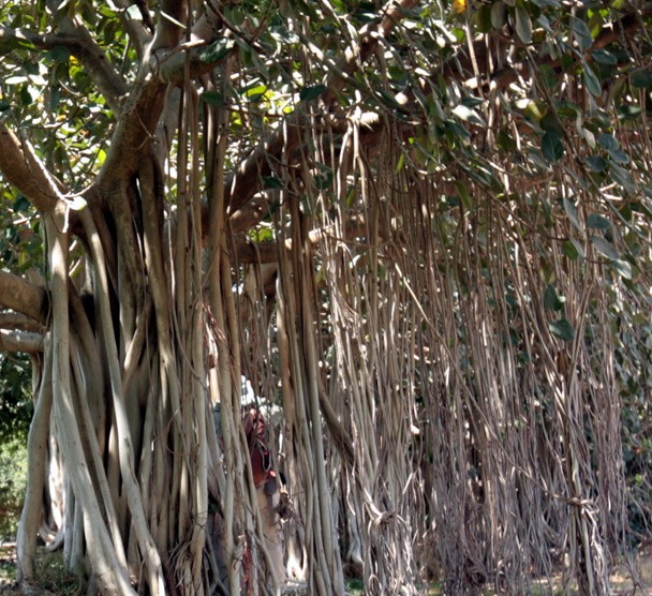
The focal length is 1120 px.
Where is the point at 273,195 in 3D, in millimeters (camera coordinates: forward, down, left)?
(5644, -511, 259)

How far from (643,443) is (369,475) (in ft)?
11.7

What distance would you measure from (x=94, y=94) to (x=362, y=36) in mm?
2980

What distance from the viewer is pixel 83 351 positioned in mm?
6019

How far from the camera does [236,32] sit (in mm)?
4308

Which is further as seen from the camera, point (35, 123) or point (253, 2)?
point (35, 123)

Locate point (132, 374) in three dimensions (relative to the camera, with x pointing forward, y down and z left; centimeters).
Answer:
(586, 40, 101)

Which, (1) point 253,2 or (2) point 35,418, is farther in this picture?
(2) point 35,418

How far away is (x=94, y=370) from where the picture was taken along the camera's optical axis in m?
5.99

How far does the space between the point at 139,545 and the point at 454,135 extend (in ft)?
9.36

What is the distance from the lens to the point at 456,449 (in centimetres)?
511

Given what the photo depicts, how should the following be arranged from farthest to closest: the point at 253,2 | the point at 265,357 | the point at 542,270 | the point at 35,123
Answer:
the point at 35,123 → the point at 265,357 → the point at 542,270 → the point at 253,2

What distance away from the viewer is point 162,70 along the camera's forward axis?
5.37 meters

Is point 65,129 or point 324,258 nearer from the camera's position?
point 324,258

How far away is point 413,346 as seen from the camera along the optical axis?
5200 millimetres

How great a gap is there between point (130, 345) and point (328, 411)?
1.09 meters

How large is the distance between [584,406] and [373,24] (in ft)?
6.69

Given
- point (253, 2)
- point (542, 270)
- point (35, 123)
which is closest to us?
point (253, 2)

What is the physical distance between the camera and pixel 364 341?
5.29 m

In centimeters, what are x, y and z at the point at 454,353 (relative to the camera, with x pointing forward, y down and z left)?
(505, 25, -58)

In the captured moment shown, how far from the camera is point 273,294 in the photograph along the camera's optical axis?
662cm

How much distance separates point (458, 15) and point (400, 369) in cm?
166

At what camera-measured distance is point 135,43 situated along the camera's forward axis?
21.6 ft
